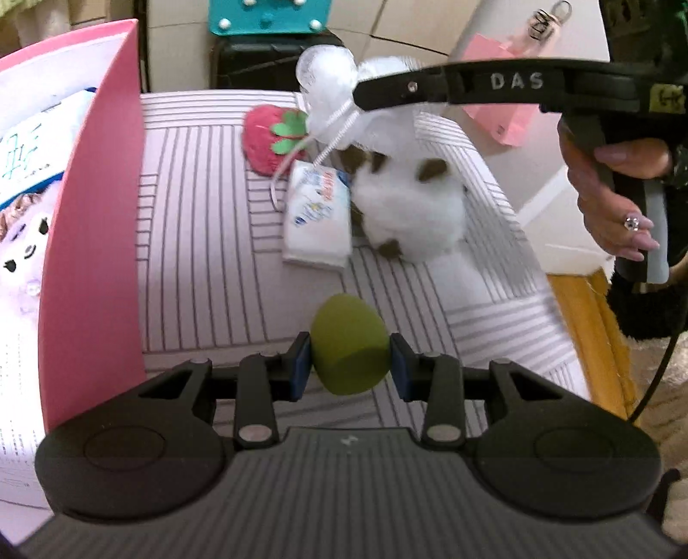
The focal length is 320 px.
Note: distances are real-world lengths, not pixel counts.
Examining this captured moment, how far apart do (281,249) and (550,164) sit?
819 mm

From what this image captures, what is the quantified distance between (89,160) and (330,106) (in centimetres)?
12.7

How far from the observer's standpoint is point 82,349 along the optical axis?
2.81 inches

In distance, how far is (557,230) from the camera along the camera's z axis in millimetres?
951

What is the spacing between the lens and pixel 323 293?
0.673ft

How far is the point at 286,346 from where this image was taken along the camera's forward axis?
7.11 inches

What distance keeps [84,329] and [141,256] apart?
0.373 ft

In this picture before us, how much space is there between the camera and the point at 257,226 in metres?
0.215

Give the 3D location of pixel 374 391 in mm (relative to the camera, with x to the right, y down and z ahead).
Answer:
(17, 76, 183)

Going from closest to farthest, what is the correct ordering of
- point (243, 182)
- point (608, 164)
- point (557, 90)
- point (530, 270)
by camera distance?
point (557, 90), point (608, 164), point (243, 182), point (530, 270)

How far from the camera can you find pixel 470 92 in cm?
10.7

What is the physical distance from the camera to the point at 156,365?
14.9 centimetres

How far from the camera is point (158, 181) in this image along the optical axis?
0.206 metres

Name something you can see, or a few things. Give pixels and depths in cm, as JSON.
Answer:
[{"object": "striped table", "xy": [194, 241], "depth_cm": 19.4}, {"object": "green egg-shaped sponge", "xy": [348, 344], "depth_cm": 12.6}]

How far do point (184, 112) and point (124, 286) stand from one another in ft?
0.641

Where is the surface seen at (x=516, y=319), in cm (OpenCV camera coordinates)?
(14.6, 4.7, 24.7)

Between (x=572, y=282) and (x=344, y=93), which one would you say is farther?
(x=572, y=282)

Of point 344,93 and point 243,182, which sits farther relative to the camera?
point 243,182
